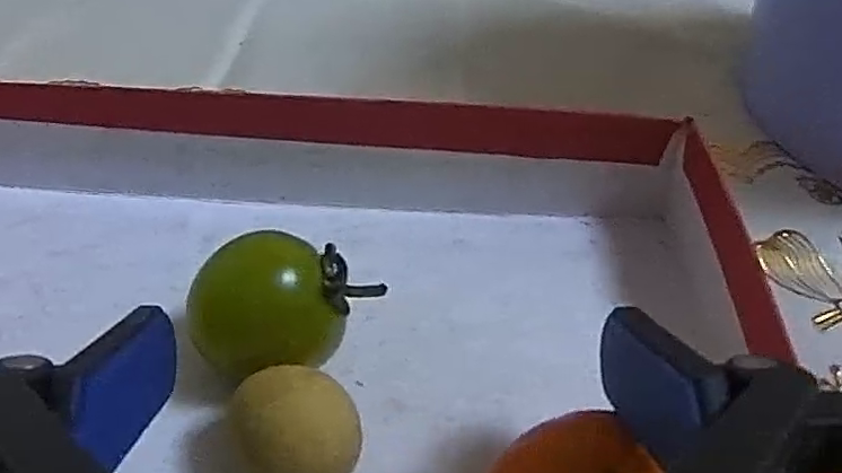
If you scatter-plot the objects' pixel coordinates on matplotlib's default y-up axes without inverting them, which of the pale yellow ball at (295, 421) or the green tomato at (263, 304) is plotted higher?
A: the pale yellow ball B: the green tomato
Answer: A
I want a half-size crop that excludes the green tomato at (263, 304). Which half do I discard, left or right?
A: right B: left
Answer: B
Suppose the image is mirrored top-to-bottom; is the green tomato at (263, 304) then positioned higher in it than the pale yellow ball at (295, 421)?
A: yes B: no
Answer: B
